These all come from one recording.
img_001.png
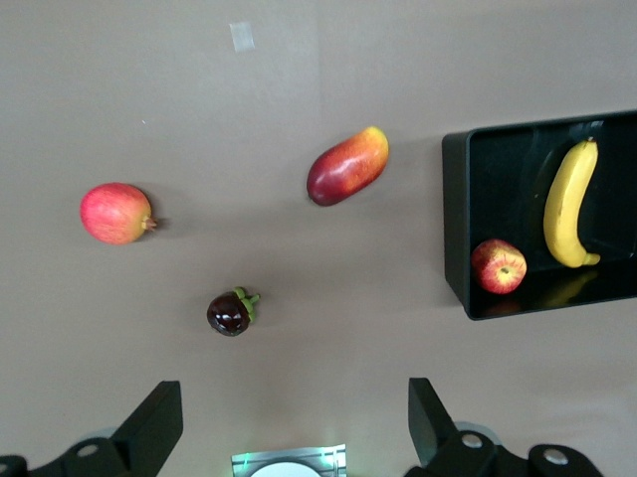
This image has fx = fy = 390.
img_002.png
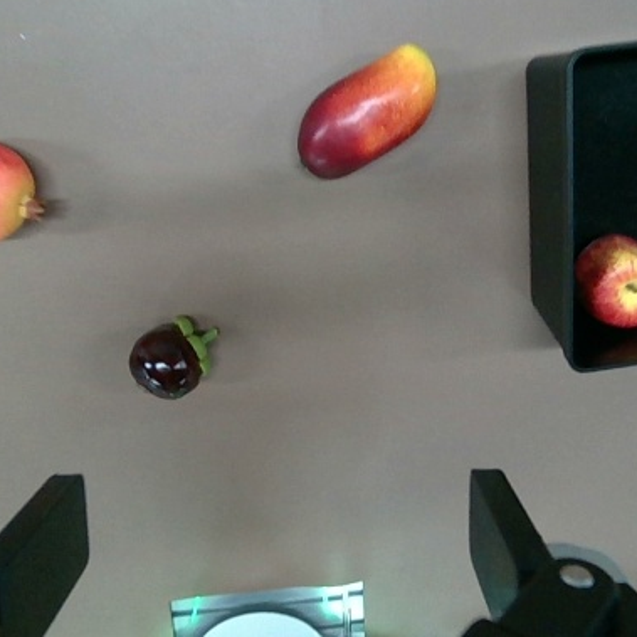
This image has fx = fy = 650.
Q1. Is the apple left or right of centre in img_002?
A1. Right

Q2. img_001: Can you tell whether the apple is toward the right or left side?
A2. Right

